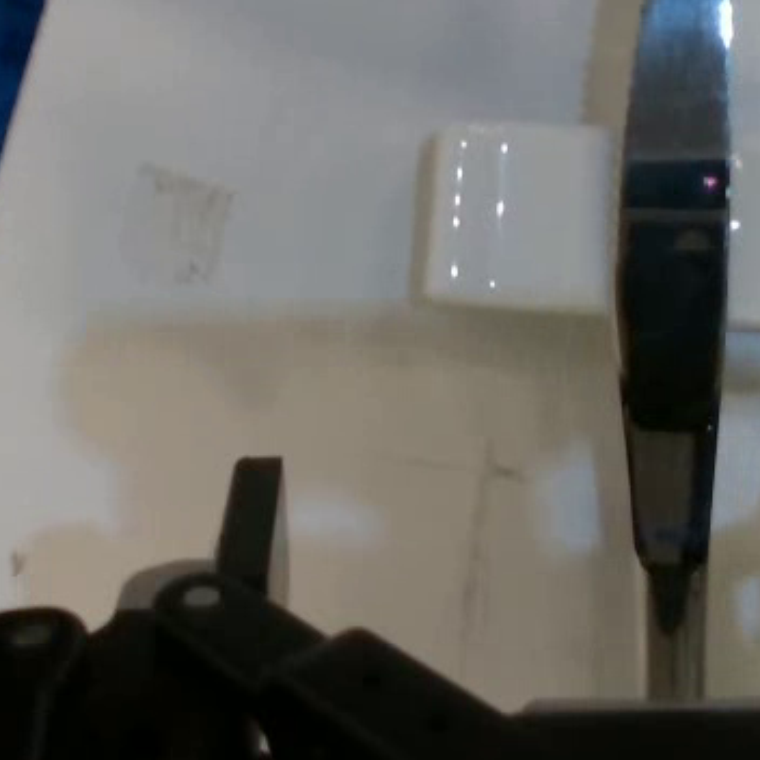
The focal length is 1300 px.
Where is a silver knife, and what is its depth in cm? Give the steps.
Position in the image: (676, 167)
Edges: (619, 248), (727, 252)
Apparent span = √((727 - 619)² + (252 - 248)²) = 108 px
Real span ≈ 1.6 cm
Distance = focal length · real span / apparent span = 1300 · 1.6 / 108 = 19.3 cm
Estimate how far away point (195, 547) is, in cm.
23.9
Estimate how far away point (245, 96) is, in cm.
24.2
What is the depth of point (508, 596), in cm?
22.7
